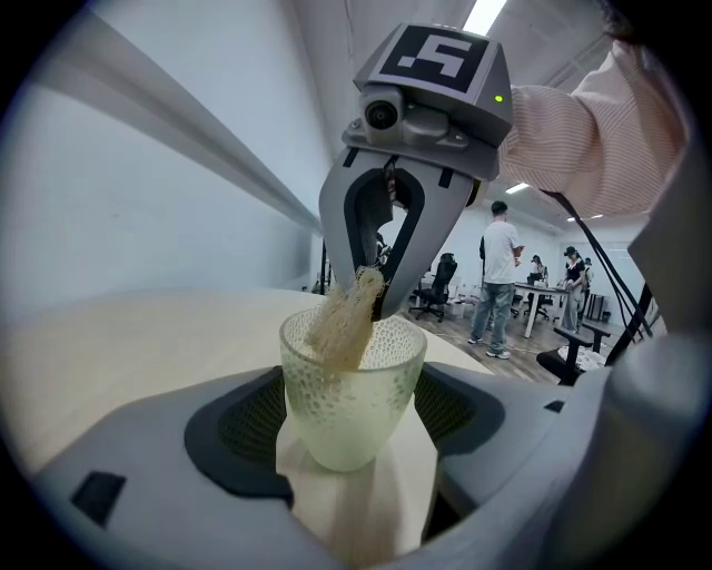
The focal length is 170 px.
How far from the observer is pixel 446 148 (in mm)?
72

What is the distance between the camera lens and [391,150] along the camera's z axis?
0.086 m

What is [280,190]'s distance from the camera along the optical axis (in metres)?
1.336

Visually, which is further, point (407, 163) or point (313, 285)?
point (313, 285)

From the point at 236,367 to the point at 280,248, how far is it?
1697 millimetres

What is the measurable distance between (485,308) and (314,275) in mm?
2839

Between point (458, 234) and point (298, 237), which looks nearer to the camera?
point (298, 237)

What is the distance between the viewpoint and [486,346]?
1785 mm

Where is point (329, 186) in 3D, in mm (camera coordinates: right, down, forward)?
(-16, -64, 102)

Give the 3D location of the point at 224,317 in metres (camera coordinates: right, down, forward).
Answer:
(-0.269, 0.072, 0.295)

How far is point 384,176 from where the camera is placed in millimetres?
96

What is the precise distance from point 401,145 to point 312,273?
305.0 cm

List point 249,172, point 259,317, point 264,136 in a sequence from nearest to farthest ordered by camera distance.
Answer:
point 259,317 → point 264,136 → point 249,172

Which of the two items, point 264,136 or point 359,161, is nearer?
point 359,161

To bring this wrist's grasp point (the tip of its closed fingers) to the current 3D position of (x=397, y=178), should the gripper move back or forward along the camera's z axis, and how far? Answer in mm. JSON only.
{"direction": "back", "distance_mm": 20}

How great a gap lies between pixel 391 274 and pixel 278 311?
0.374 m

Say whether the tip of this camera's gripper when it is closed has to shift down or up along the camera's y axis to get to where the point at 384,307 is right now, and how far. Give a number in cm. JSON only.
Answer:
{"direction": "up", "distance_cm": 4.0}

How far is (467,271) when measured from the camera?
3.838m

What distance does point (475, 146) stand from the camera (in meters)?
0.067

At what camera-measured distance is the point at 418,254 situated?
0.084m

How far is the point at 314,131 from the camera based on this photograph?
1.670 meters

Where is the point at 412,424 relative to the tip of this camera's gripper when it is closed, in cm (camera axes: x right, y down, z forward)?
(4.7, 8.0, 1.6)

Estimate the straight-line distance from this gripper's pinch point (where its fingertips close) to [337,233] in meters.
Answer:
0.086

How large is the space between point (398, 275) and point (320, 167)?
2.858m

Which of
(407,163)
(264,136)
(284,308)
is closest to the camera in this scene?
(407,163)

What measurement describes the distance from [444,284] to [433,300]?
35.1 centimetres

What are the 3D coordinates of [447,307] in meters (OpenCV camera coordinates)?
(1.881, 0.493, 3.068)
